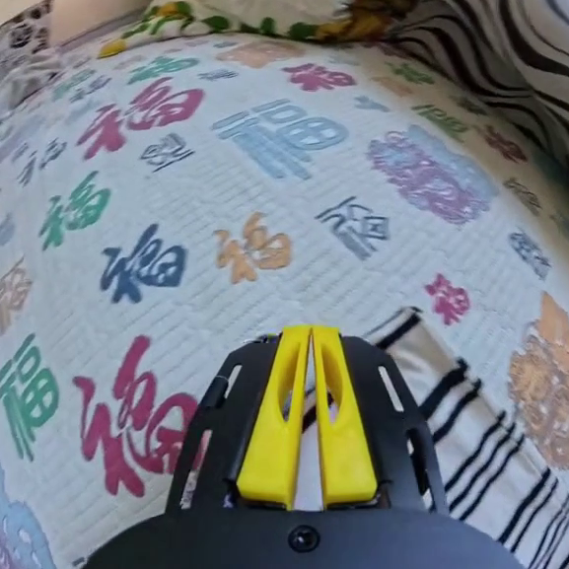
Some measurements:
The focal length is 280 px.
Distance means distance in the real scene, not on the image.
| Distance (pixel (458, 229), pixel (372, 299)) | 144 millimetres |
| pixel (438, 227) range from camera | 264 millimetres |
| pixel (514, 388) range from camera | 186 millimetres |
| camera depth of pixel (175, 209) | 265 millimetres |
| nearest pick (pixel (155, 439), pixel (458, 229)) | pixel (155, 439) |
| depth reading for pixel (378, 114) | 363 millimetres |
| pixel (372, 299) distance from viewpoint | 224 millimetres |
